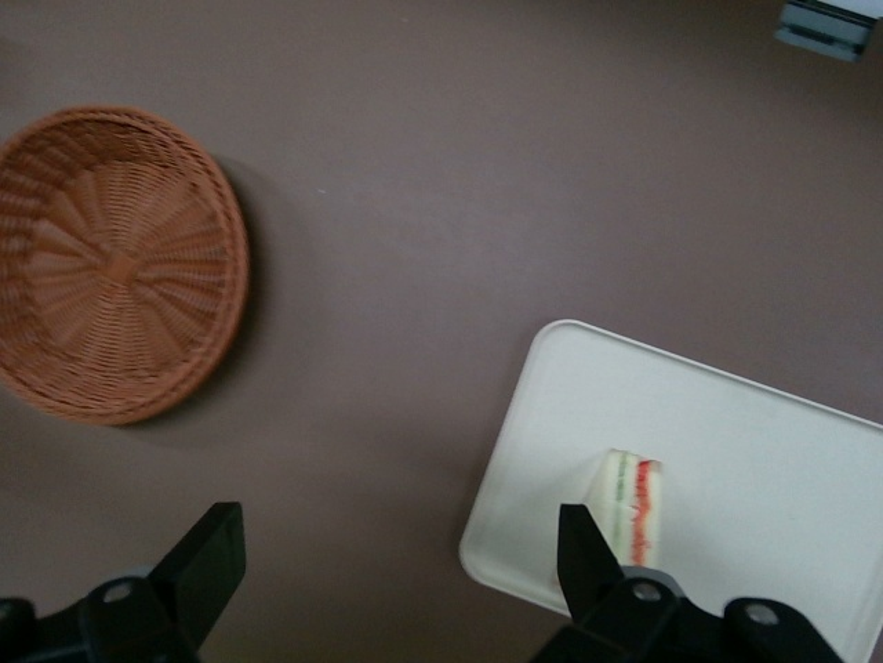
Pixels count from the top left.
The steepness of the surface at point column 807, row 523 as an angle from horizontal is 0°.
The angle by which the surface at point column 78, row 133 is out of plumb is 33°.
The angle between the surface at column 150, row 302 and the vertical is 89°.
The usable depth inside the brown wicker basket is 44 millimeters.
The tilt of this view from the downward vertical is 6°.
